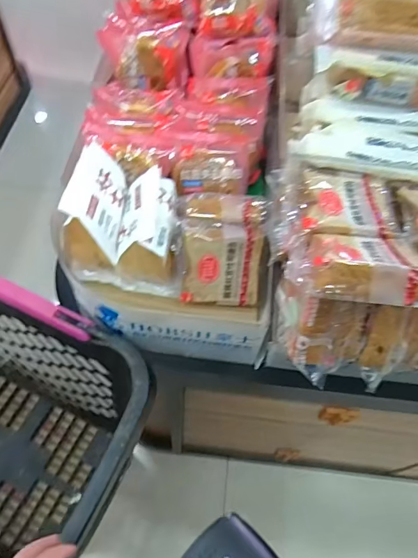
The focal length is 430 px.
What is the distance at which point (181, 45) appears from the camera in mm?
689

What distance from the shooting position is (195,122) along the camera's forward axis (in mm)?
633

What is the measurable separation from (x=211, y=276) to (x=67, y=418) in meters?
0.573

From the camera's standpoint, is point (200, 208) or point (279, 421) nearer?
point (200, 208)

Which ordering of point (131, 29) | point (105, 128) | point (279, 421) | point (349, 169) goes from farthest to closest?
1. point (279, 421)
2. point (131, 29)
3. point (105, 128)
4. point (349, 169)

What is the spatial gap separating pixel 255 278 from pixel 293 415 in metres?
0.583

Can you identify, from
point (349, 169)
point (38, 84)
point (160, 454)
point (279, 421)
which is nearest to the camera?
point (349, 169)

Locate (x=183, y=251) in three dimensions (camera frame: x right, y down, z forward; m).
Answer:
(-0.033, -0.036, 0.557)

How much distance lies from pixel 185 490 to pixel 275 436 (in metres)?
0.318

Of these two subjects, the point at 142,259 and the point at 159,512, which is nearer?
the point at 142,259

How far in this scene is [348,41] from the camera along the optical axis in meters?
0.575

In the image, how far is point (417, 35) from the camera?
56.3 cm

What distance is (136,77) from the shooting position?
71.3 centimetres

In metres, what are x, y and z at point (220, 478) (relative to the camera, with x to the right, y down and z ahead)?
(0.033, 0.564, 1.210)

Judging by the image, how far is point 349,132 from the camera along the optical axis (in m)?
0.579

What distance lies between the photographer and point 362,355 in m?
0.473

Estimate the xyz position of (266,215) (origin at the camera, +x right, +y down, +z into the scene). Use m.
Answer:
(0.075, -0.081, 0.553)

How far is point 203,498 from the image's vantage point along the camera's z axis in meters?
1.193

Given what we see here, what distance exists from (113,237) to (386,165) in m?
0.358

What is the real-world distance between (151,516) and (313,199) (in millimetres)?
1026

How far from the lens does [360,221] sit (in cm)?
47.7

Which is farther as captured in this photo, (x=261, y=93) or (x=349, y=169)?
(x=261, y=93)

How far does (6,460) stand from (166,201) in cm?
69.1
